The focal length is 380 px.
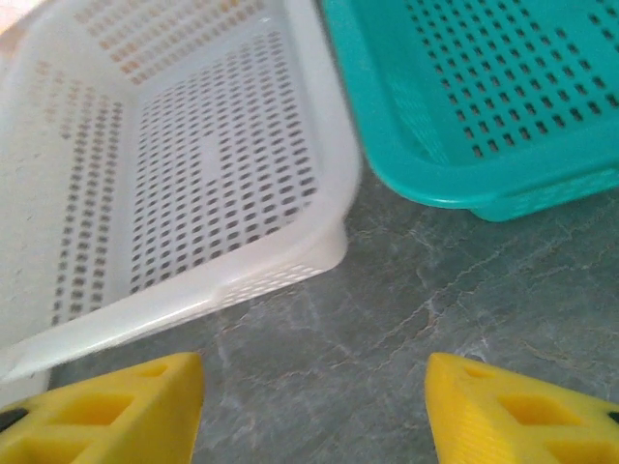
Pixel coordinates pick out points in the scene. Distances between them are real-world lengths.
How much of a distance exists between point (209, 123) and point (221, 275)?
0.790ft

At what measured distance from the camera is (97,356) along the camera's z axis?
0.293 meters

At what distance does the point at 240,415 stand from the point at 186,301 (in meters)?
0.120

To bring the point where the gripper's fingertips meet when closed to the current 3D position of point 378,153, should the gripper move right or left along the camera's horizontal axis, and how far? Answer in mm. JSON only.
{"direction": "right", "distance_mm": 22}

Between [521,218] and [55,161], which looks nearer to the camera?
[521,218]

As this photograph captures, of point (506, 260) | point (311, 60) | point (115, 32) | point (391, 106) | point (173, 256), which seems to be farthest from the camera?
point (115, 32)

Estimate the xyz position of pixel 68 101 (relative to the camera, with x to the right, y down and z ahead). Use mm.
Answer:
(-224, -117, 342)

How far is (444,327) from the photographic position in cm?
19.7

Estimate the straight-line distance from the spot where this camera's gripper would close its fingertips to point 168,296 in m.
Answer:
0.075

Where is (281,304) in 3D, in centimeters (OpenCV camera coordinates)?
(-2.0, 4.9, 24.3)

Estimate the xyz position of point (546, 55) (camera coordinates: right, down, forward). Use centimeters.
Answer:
(14.4, -10.7, 23.1)

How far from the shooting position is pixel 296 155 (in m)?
0.282

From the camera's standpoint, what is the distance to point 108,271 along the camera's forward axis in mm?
302

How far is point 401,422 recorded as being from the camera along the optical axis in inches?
7.38

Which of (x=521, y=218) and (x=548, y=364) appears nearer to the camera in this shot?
(x=548, y=364)

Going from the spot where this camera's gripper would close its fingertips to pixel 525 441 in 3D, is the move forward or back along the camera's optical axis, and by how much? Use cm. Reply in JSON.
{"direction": "back", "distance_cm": 3.8}

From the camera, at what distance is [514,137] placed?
0.217 meters

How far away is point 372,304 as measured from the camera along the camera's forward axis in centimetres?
21.8

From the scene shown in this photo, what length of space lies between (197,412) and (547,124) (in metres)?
0.227

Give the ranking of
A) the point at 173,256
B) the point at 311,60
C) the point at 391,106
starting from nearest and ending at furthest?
the point at 391,106, the point at 311,60, the point at 173,256

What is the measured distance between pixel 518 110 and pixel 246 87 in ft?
0.735

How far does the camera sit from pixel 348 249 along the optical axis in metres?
0.239

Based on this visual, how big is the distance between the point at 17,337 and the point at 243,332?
0.140 m

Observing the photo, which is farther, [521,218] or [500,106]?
[500,106]

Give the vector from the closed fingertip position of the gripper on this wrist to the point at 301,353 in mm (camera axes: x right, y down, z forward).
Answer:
(-8, 39, 131)

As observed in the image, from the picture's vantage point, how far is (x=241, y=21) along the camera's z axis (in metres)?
0.371
